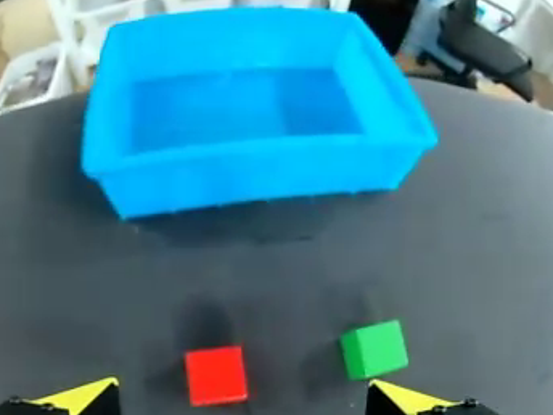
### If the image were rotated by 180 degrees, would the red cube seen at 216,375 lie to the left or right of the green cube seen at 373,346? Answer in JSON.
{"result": "right"}

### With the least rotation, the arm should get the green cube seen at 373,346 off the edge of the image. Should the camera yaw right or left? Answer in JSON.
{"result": "left"}

